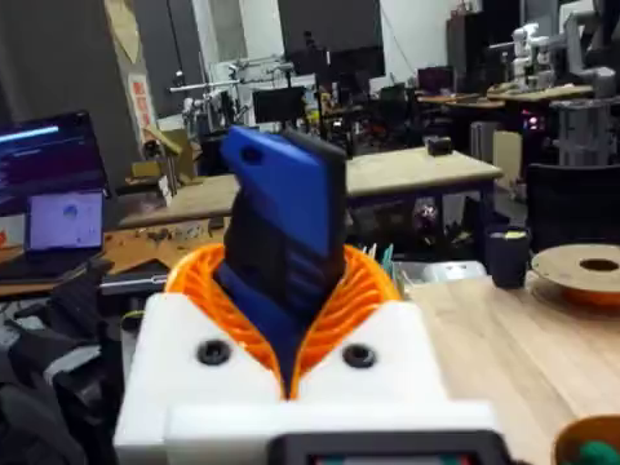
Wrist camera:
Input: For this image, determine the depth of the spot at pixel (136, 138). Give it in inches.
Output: 147.7 in.
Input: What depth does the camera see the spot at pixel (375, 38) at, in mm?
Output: It's about 6119 mm away.
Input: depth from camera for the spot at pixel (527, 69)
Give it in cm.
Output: Estimated at 486.1 cm.
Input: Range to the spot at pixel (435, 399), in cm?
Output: Looks like 12.5 cm.
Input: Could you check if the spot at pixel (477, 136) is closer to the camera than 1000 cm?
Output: Yes
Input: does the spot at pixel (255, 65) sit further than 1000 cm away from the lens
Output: No
